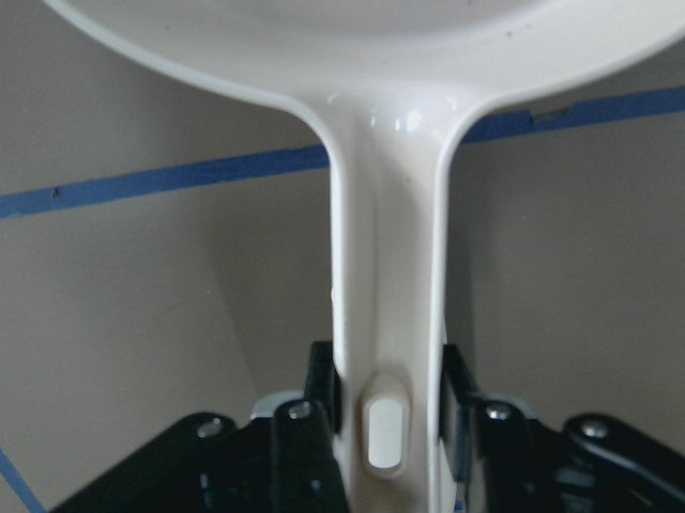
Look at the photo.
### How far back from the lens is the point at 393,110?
14.6 cm or so.

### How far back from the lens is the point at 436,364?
14.0 cm or so.

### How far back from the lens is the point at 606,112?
18.9 cm or so.

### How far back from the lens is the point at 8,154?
18.9 cm or so.

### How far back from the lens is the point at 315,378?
13.0 cm or so.

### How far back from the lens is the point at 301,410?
10.5 cm or so.

